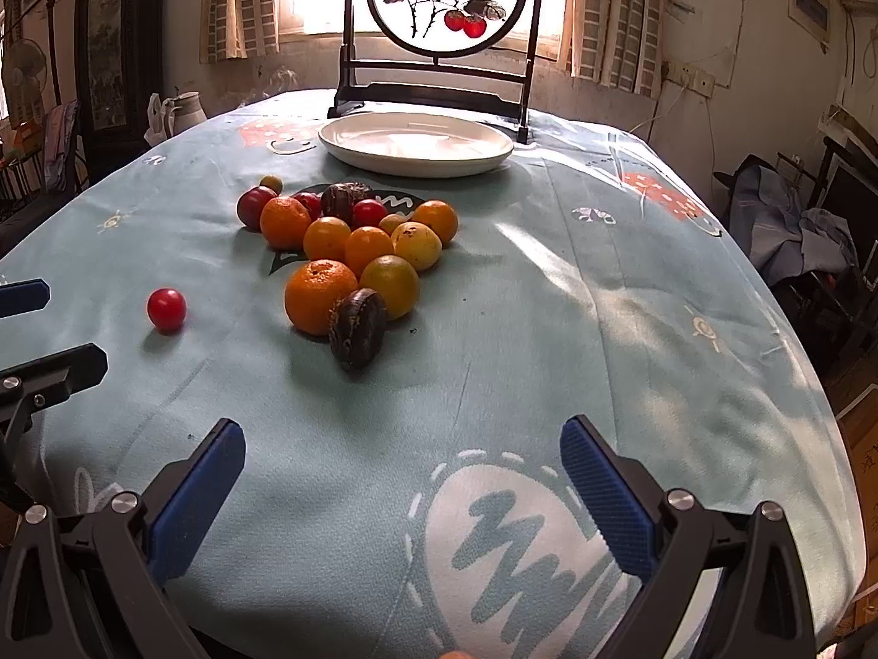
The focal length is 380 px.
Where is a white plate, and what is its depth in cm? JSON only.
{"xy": [397, 144], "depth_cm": 49.7}
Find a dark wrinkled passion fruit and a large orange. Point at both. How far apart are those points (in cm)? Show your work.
Dark wrinkled passion fruit: pixel (359, 314), depth ≈ 19.0 cm
Large orange: pixel (322, 283), depth ≈ 21.1 cm
Offset in the image plane ≈ 2.9 cm
Depth offset = 21.1 - 19.0 = 2.1 cm
Total distance = √(offset in the image plane² + depth offset²) = √(2.9² + 2.1²) = 3.6 cm
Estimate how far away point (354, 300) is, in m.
0.19
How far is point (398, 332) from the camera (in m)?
0.23
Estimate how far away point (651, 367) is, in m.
0.20
